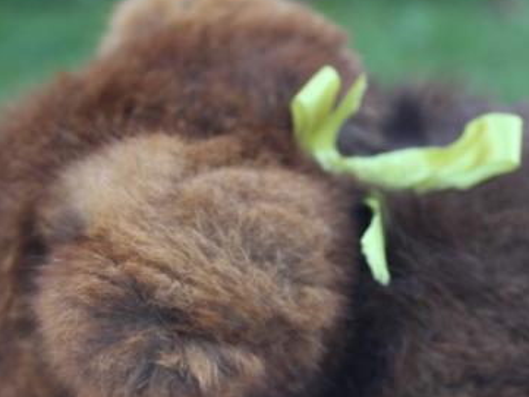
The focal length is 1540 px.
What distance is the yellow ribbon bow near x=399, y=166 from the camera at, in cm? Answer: 39.0 cm.
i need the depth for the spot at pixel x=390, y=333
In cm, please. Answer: 37.3 cm.
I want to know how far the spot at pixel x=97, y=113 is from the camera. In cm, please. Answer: 37.4 cm.
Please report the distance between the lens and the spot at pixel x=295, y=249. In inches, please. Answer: 13.4 in.
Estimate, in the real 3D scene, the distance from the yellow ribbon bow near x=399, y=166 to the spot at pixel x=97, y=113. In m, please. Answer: 0.076 m.
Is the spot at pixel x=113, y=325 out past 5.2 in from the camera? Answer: Yes.
